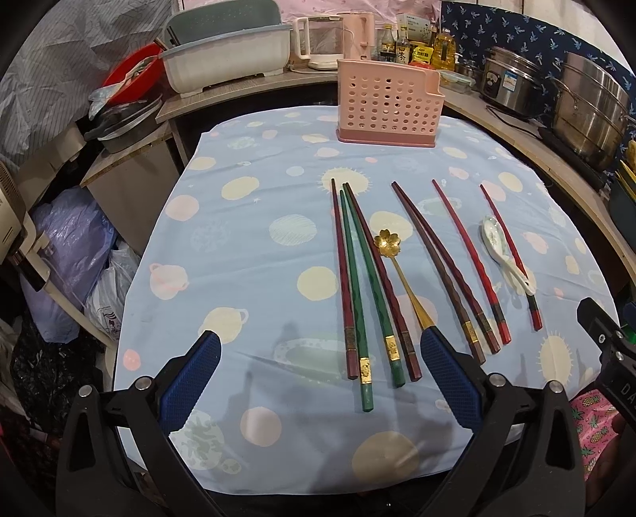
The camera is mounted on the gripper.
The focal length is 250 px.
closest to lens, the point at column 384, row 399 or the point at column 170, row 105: the point at column 384, row 399
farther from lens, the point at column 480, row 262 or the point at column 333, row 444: the point at column 480, row 262
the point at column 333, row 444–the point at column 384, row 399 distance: 5 centimetres
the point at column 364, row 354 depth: 17 centimetres
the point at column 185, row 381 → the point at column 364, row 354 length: 13 centimetres
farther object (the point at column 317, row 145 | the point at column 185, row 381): the point at column 317, row 145
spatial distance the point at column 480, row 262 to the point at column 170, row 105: 80 centimetres
